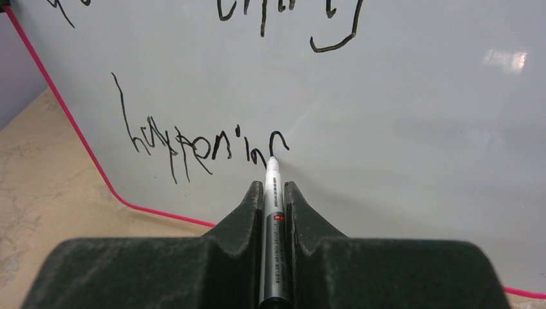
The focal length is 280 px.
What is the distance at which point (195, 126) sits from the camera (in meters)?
0.214

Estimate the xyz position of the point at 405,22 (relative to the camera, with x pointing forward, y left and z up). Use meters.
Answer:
(0.131, -0.060, 0.064)

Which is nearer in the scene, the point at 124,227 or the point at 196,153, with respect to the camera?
the point at 196,153

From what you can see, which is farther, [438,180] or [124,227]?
[124,227]

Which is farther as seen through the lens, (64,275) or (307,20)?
(307,20)

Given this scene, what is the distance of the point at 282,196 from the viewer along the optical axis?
0.138 metres

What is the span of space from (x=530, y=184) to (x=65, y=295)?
209 millimetres

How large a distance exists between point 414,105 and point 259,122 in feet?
0.316

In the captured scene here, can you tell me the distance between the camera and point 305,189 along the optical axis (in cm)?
21.5

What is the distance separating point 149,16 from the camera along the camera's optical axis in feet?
0.565

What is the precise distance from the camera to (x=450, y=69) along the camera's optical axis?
0.446 feet

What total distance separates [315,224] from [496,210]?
0.481ft

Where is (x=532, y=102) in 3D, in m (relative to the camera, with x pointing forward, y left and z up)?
(0.133, -0.122, 0.027)

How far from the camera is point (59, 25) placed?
0.199 metres

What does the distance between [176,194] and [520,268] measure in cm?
28.5

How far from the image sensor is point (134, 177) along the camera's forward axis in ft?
0.923

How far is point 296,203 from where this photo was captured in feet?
0.389

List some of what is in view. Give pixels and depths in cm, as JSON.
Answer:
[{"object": "marker", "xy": [274, 232], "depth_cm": 10.6}]
